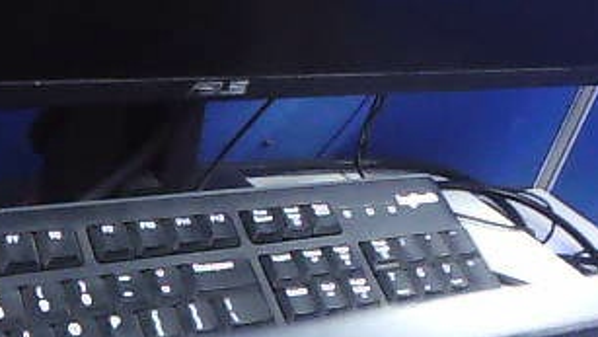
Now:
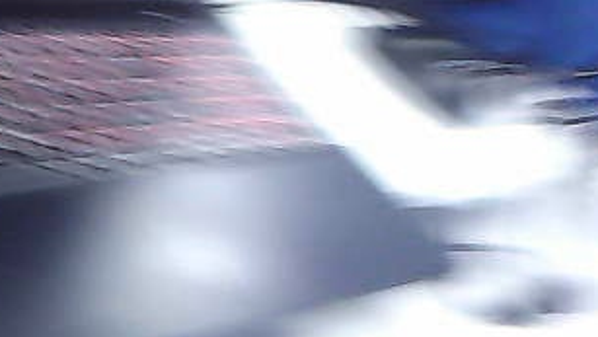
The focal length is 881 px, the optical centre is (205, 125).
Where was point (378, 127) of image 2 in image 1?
out of view
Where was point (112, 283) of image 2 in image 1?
out of view
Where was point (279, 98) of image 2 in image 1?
out of view
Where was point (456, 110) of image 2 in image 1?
out of view
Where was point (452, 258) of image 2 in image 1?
out of view
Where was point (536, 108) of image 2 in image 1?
out of view
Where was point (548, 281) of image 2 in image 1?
out of view
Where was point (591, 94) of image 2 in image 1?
out of view
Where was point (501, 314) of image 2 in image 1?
out of view
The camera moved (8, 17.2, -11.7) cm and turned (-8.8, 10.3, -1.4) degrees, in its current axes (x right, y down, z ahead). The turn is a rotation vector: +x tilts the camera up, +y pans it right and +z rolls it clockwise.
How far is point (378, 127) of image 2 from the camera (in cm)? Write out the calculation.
Match in image 1: out of view, so can't triangulate
Depth ≈ 53.0 cm
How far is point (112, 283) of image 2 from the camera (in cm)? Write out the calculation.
Match in image 1: out of view, so can't triangulate
Depth ≈ 31.7 cm
